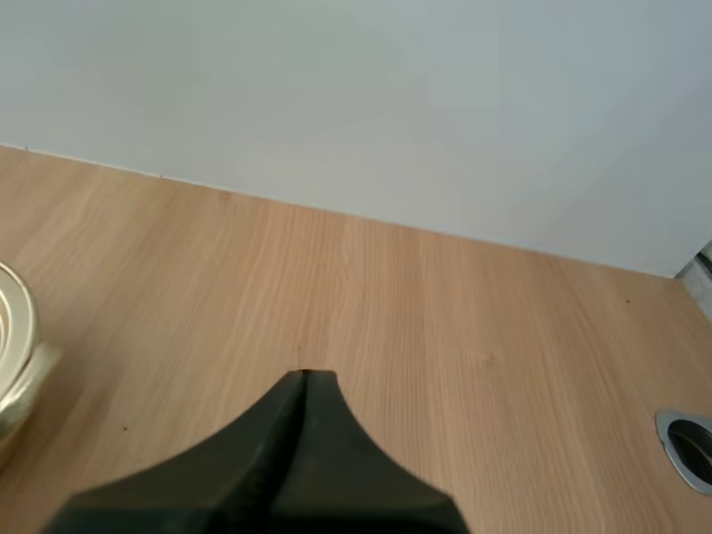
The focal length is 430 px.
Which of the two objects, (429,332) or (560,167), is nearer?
(429,332)

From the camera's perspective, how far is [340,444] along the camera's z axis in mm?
75

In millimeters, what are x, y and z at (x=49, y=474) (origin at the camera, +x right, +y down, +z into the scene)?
(-182, 120, 251)

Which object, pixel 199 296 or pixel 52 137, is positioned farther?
pixel 52 137

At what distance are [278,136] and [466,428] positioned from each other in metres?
0.313

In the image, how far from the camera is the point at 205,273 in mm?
382

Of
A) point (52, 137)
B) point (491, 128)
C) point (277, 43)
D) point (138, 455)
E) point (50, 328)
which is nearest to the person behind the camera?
point (138, 455)

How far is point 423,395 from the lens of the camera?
339 millimetres

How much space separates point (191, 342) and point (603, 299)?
419mm

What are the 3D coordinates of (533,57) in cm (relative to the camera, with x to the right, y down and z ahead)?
(14.5, -17.9, 35.6)

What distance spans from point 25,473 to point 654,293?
1.970 ft

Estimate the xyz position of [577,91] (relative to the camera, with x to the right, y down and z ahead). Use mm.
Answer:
(192, -157, 374)

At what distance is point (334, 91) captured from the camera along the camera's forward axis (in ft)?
1.265

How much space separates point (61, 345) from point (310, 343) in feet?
0.594

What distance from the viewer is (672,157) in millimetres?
417

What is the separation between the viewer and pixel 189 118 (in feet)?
1.351

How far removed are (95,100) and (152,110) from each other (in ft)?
0.179

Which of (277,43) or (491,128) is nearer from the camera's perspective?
(277,43)

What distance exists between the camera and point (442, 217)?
0.477 meters

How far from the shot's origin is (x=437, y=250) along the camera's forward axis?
468 millimetres

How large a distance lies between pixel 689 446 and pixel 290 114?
45.1 cm

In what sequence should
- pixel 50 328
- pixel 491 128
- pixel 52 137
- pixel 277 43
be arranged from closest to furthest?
pixel 50 328 < pixel 277 43 < pixel 491 128 < pixel 52 137

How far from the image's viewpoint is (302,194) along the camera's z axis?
467 mm
